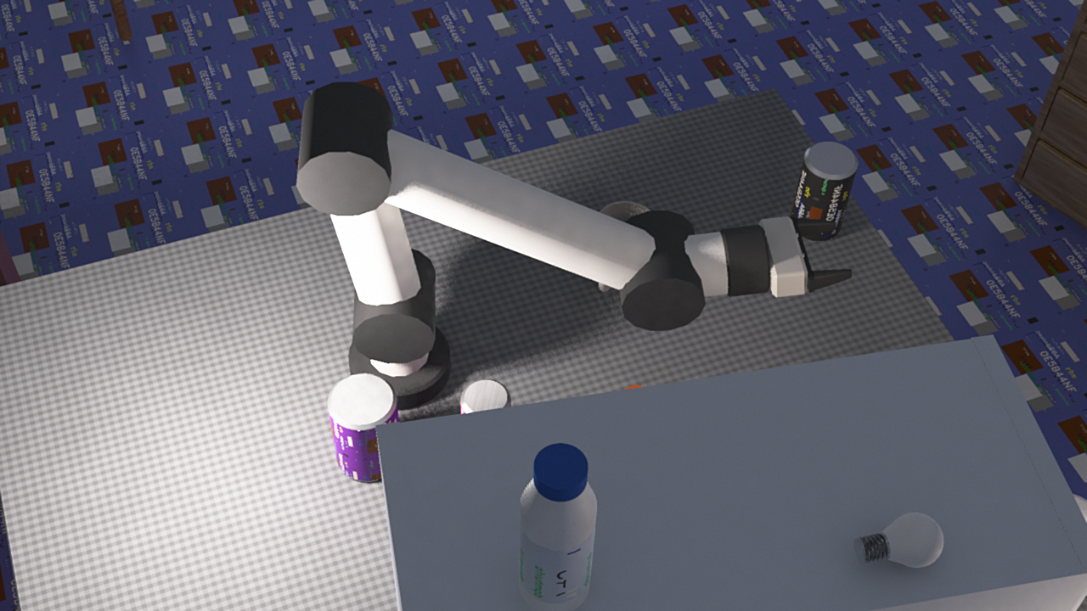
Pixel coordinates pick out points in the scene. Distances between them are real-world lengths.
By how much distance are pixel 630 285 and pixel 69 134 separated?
6.115 ft

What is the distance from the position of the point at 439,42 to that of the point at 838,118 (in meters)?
0.898

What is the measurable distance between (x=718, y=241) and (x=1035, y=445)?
61.3 cm

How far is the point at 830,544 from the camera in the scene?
0.904m

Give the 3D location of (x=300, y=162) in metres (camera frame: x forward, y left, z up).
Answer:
(1.357, 0.232, 0.136)

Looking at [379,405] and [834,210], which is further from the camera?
[834,210]

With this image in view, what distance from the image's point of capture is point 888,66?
3.176 meters

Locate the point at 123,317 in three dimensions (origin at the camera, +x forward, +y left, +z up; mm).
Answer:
(1724, 509, -15)

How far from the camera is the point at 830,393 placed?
0.979 meters

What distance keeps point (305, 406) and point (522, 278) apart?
31.9 centimetres

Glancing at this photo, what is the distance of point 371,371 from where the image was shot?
163.8 cm

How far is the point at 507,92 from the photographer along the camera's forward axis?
3.094 m

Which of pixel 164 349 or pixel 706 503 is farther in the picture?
pixel 164 349

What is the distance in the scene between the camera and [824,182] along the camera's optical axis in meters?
1.740

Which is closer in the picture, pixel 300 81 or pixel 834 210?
pixel 834 210

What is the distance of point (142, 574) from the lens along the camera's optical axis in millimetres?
1506

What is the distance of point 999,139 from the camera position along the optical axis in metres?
3.035

